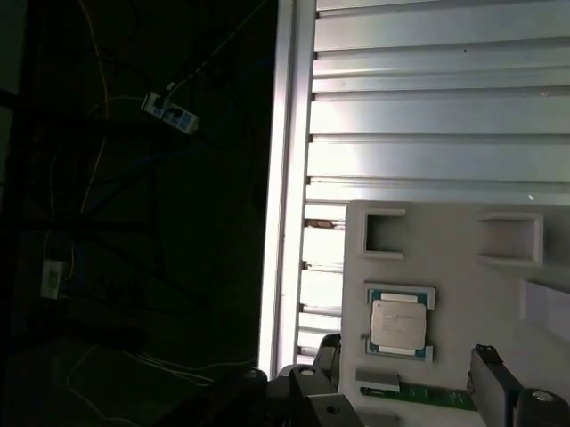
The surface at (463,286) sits 28.7 cm from the camera.
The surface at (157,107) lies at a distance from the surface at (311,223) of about 111.6 cm.
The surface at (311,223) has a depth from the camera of 32.9 cm.
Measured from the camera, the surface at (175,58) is 124.0 cm away.
